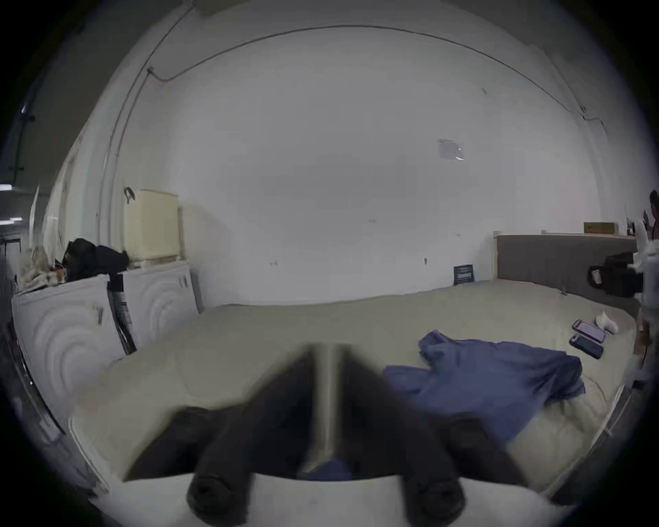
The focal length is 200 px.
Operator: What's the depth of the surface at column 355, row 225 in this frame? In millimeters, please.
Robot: around 1156 mm
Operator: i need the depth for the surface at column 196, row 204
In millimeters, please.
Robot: around 1171 mm
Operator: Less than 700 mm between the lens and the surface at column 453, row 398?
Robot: yes
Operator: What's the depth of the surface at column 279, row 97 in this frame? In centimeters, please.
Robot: around 106.8 cm
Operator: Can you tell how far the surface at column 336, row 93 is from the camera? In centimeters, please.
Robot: around 106.0 cm
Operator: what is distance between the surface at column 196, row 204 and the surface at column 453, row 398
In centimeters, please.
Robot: around 168.2 cm
